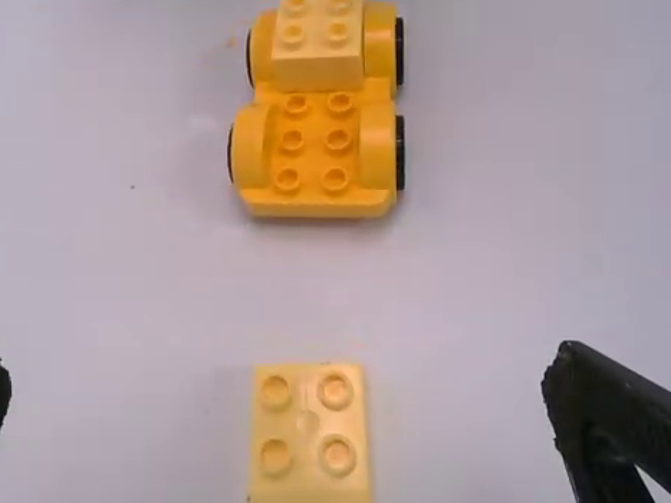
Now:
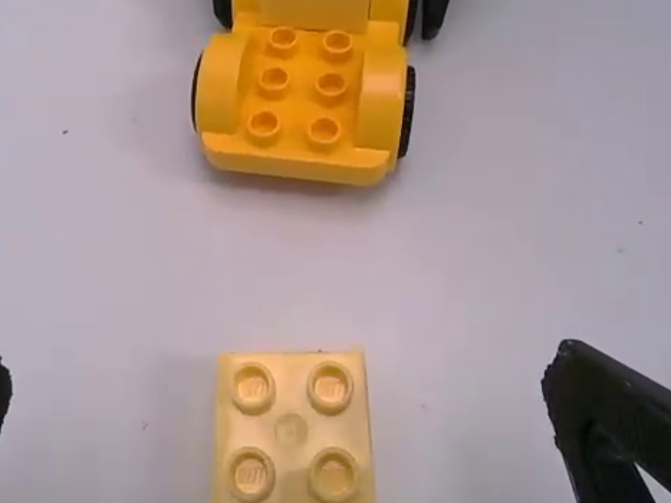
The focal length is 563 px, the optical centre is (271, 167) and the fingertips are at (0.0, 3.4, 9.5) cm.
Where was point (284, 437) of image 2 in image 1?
[300, 427]
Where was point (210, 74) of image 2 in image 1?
[241, 141]
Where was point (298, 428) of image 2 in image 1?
[310, 421]
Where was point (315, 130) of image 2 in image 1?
[328, 179]
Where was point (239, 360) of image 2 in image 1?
[265, 370]
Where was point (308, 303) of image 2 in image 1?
[324, 323]
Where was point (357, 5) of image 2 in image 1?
[352, 69]
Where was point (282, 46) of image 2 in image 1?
[296, 111]
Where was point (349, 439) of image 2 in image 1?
[350, 428]
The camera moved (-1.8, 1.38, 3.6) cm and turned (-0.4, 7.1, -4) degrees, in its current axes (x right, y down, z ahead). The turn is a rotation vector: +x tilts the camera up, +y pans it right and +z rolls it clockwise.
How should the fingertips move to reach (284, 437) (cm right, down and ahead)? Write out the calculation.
Match in image 1: (300, 427)
Lens distortion: small
Without the rotation = (300, 427) rotated by (0.4, -7.1, 4) degrees = (212, 422)
Parallax in x = 212 - 284 = -72 px
Pixels from centre = 212 - 271 = -59 px
Depth = (focal length × move right - pixels from centre × move ahead) / parallax = (563 × (-1.8) - (-59) × 3.6) / (-72) = (-1013.4 - (-212.4)) / (-72) = -801 / (-72) = 11.1 cm
Right of the camera = (x - centre x) × depth / focal length = (284 - 271) × 11.1 / 563 = 0.3 cm
Down from the camera = (y - centre y) × depth / focal length = (437 - 167) × 11.1 / 563 = 5.3 cm
From the fingertips = (right, down, depth) - fingertips = (0.3, 5.3, 11.1) - (0.0, 3.4, 9.5) = (0.3, 1.9, 1.6) cm
Between the fingers? no
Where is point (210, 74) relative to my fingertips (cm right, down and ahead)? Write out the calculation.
Match in image 1: (241, 141)
Lens distortion: small
Without the rotation = (241, 141) rotated by (0.4, -7.1, 4) degrees = (172, 132)
Parallax in y = 132 - 74 = 58 px
Pixels from centre = 132 - 167 = -35 px
Depth = (focal length × move down - pixels from centre × move ahead) / parallax = (563 × 1.38 - (-35) × 3.6) / 58 = (776.94 - (-126)) / 58 = 902.94 / 58 = 15.6 cm
Right of the camera = (x - centre x) × depth / focal length = (210 - 271) × 15.6 / 563 = -1.7 cm
Down from the camera = (y - centre y) × depth / focal length = (74 - 167) × 15.6 / 563 = -2.6 cm
From the fingertips = (right, down, depth) - fingertips = (-1.7, -2.6, 15.6) - (0.0, 3.4, 9.5) = (-1.7, -6.0, 6.1) cm
Between the fingers? no
